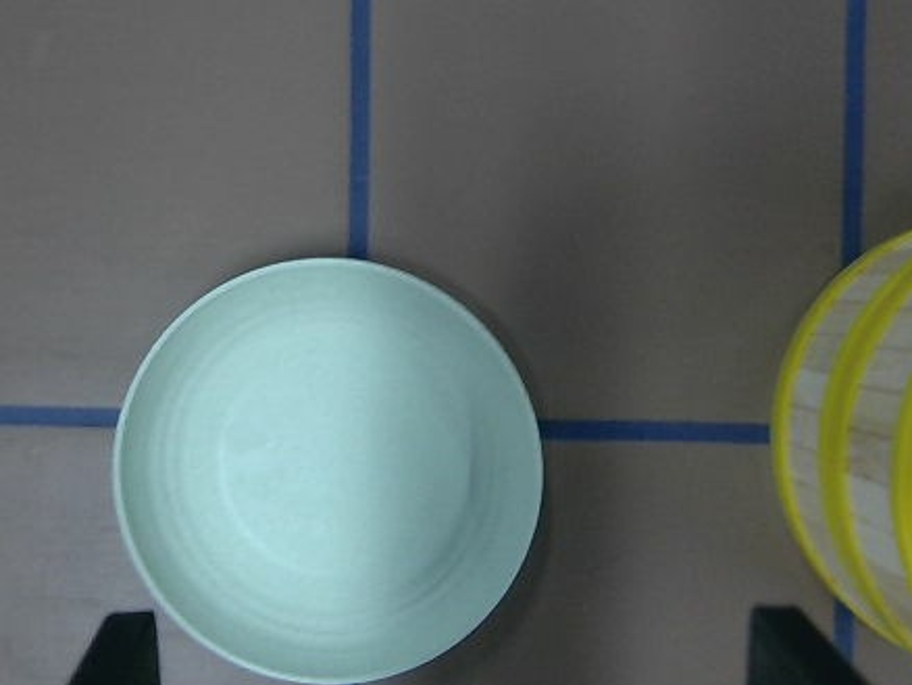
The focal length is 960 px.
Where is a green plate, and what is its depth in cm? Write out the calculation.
Pixel: (327, 469)
Endpoints: (115, 470), (540, 470)
Span in the image = 540 - 115 = 425 px
Physical span: about 21.2 cm
Depth = focal length * physical span / span in the image = 960 * 21.2 / 425 = 47.9 cm
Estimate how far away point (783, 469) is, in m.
0.46
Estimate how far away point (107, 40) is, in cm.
50.3
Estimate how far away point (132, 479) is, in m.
0.48
